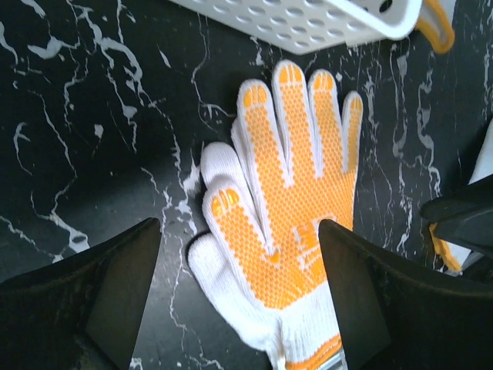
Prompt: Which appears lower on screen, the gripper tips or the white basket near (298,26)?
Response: the gripper tips

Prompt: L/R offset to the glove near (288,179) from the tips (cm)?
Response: right 4 centimeters

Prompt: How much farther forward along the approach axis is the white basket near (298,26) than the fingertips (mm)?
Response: about 102 millimeters

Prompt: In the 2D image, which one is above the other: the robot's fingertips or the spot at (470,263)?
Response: the robot's fingertips

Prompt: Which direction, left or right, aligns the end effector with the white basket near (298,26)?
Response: right

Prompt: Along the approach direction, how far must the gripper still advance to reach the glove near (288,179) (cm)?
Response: about 7 centimeters

